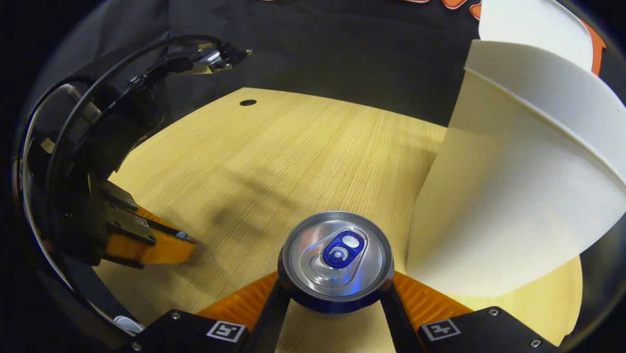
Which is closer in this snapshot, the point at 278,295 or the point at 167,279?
the point at 278,295

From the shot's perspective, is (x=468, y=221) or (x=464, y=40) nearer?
(x=468, y=221)

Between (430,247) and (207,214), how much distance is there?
30.6cm

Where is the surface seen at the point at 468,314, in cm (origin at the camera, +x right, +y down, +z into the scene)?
(6.6, 6.9, 5.7)

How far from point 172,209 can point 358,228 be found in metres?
0.324

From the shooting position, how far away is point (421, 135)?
50.4 cm

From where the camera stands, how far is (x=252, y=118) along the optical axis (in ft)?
1.785

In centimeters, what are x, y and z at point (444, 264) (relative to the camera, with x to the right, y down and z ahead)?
(13.0, 10.0, 17.1)

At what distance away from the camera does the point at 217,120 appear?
1.764 ft

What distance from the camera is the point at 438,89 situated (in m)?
0.464

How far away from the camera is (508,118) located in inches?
3.53

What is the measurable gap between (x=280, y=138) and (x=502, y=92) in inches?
16.74

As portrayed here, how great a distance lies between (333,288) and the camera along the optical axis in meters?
0.098

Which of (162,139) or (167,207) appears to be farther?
(162,139)

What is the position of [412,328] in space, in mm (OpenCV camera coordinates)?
(42, 77, 66)

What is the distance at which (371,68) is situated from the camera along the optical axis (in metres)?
0.508

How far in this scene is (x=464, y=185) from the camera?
149mm

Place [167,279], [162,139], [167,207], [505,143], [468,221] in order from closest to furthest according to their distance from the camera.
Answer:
[505,143] → [468,221] → [167,279] → [167,207] → [162,139]

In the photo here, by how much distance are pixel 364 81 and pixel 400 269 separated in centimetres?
54.7

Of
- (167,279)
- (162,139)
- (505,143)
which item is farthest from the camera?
(162,139)

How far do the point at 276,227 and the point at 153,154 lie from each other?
395mm

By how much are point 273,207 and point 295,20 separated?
1.839ft

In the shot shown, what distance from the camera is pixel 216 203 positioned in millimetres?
321
